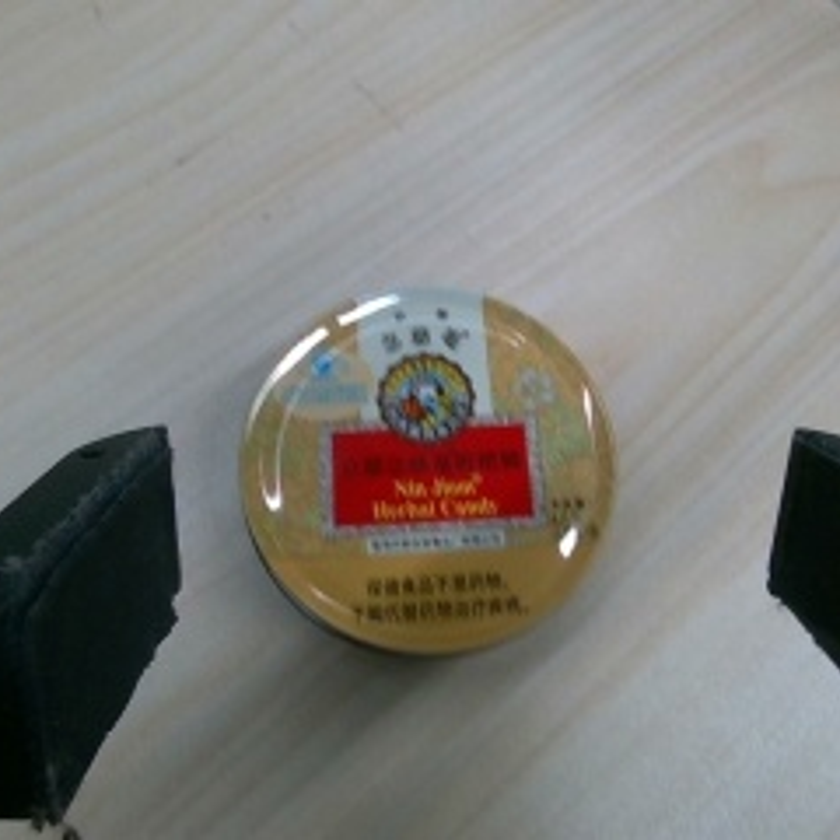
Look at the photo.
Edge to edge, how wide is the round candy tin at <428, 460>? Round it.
Approx. 7 centimeters
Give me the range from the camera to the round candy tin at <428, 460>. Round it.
Approx. 14 centimeters
